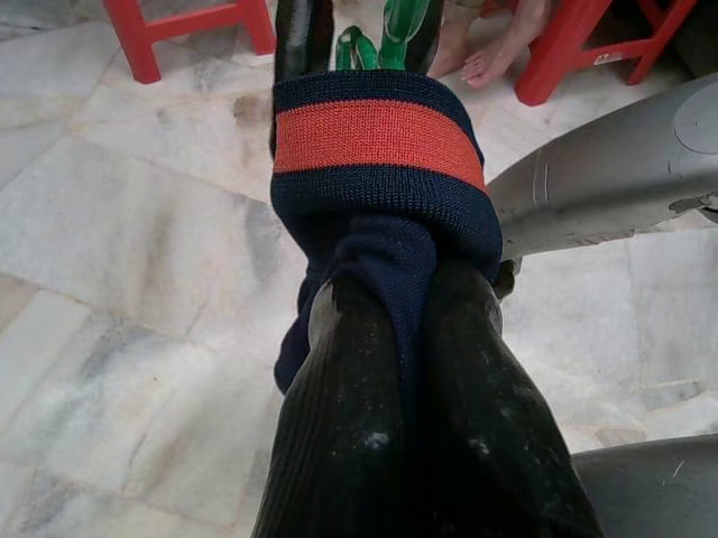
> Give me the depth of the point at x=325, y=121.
93 millimetres
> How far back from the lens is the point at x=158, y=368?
822 millimetres
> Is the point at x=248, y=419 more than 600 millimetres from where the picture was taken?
Yep
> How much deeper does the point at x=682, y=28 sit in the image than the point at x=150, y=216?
191 millimetres
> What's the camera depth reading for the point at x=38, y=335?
828 millimetres
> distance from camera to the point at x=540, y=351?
908 millimetres
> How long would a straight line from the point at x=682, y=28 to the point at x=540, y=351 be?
884 millimetres
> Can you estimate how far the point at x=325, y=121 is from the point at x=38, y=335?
952 millimetres
